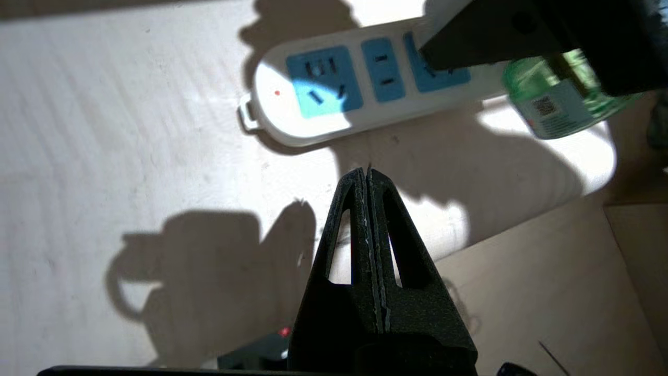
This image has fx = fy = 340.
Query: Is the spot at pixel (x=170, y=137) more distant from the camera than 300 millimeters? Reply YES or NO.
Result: NO
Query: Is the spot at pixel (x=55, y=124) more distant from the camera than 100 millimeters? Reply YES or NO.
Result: YES
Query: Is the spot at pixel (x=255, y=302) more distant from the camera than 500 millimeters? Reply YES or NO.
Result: NO
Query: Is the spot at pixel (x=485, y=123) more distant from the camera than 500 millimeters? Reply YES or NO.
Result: NO
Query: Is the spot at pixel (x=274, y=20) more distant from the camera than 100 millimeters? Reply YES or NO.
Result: YES
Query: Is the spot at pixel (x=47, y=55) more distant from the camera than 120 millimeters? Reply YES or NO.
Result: YES
